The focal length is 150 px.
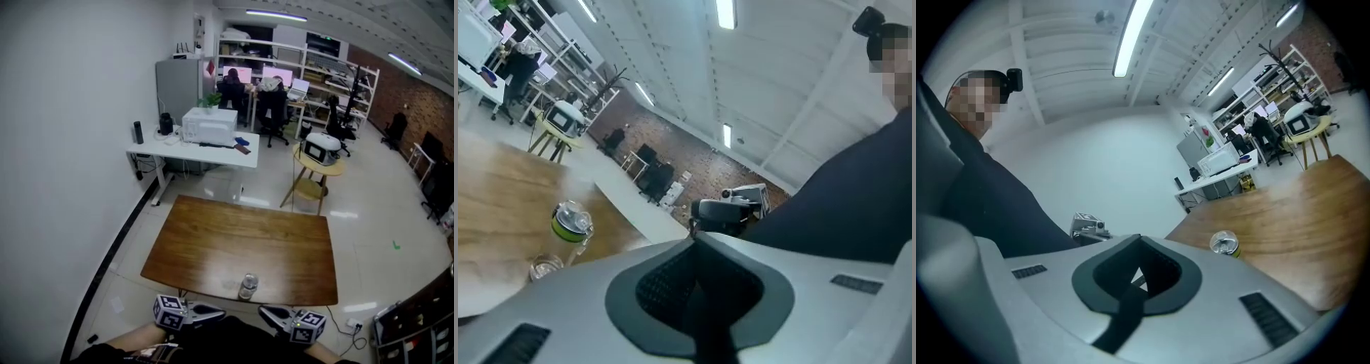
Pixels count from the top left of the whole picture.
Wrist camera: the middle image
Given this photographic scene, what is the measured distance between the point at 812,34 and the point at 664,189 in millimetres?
4652

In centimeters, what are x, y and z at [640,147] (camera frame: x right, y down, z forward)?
(-159.5, -119.9, 524.0)

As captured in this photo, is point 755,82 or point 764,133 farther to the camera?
point 764,133

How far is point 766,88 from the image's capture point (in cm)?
199.0

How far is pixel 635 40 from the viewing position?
8.733 feet

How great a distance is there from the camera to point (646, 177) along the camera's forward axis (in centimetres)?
488.6

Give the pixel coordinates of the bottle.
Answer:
[571,224]

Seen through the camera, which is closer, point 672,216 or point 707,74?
point 707,74

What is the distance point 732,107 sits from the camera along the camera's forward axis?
121.39 inches

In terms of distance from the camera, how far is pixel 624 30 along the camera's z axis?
2469 mm

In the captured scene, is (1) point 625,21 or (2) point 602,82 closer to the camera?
(1) point 625,21

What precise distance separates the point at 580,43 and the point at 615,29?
1413 mm

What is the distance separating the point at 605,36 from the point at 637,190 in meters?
4.610

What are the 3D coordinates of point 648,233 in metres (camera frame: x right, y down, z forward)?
(-0.650, 0.913, 2.697)

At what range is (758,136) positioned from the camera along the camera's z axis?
3.388m

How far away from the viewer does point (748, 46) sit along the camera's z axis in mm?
1500

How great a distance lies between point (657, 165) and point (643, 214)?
2112mm

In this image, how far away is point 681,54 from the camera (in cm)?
241.8
